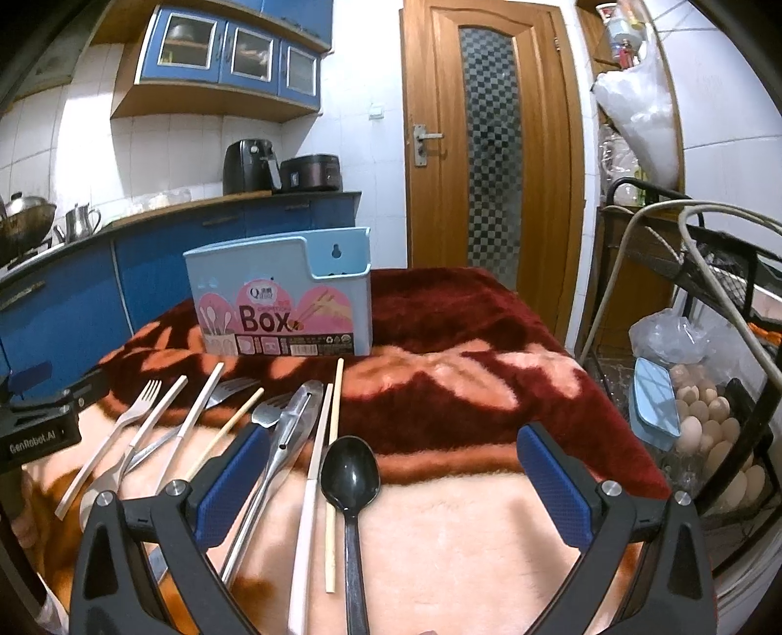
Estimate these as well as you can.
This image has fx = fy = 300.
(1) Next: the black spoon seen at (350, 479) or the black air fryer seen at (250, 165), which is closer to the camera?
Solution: The black spoon
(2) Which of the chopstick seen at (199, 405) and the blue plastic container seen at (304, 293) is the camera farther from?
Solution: The blue plastic container
